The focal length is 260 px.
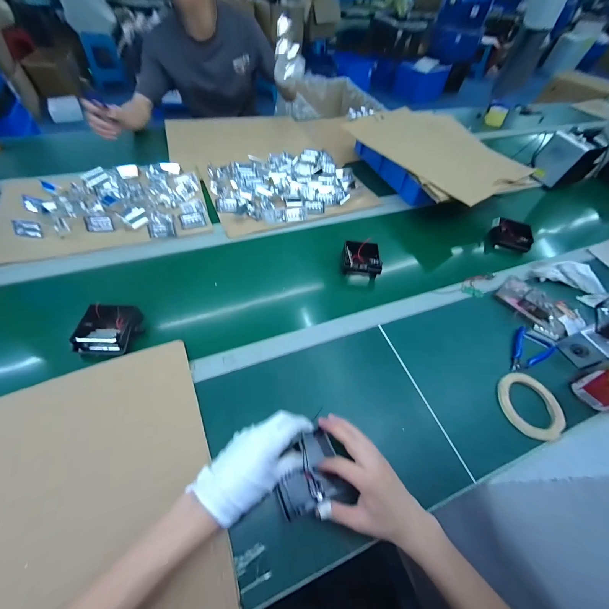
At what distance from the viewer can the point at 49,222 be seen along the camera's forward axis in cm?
63.9

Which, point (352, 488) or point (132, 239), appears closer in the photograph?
point (352, 488)

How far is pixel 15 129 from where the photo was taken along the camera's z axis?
126.0 centimetres

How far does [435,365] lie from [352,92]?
1764mm

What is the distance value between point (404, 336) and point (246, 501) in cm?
41.7

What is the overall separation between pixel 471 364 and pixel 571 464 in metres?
0.20

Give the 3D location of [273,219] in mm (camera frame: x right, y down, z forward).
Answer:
(-86, -236, 727)

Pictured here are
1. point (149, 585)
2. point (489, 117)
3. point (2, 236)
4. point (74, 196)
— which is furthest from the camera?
point (489, 117)

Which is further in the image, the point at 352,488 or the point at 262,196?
the point at 262,196

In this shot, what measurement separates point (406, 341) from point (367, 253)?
242mm

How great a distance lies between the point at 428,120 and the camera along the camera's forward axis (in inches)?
35.34

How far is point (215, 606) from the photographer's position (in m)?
0.31

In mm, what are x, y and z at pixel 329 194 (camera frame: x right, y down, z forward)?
(79, -340, 808)

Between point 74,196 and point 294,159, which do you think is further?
point 294,159

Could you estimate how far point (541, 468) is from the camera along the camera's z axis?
1.573 ft

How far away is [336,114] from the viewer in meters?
1.74

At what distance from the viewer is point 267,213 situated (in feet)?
2.40

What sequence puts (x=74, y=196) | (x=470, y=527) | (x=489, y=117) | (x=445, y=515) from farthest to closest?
1. (x=489, y=117)
2. (x=74, y=196)
3. (x=445, y=515)
4. (x=470, y=527)

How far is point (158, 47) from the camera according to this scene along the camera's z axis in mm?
922

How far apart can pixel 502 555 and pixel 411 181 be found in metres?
0.85

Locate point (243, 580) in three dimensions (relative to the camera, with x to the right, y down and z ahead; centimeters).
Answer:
(-7.6, 34.2, 32.3)

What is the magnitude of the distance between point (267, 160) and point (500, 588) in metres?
1.15

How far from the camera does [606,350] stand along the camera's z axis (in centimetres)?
49.1
